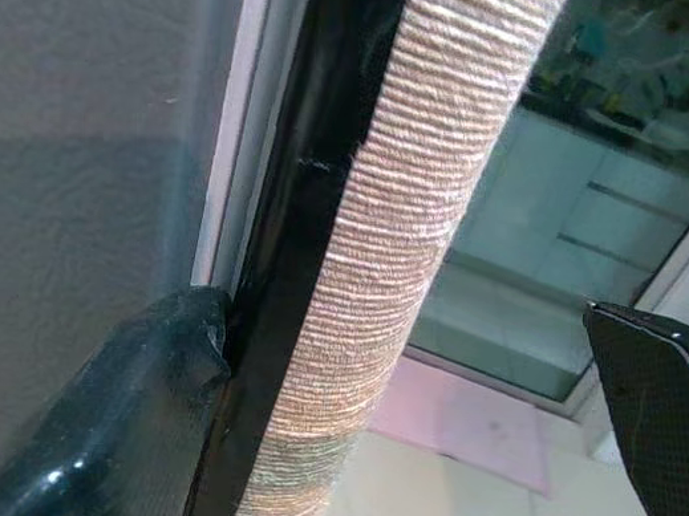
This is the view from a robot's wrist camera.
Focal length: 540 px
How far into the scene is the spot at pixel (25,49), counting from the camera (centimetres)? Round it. 8cm
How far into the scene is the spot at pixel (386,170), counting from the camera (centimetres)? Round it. 8cm
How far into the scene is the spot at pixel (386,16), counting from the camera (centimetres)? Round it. 7cm
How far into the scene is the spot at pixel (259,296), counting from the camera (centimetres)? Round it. 9cm
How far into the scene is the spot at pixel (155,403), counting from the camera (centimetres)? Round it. 7cm
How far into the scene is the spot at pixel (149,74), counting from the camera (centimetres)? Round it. 8cm
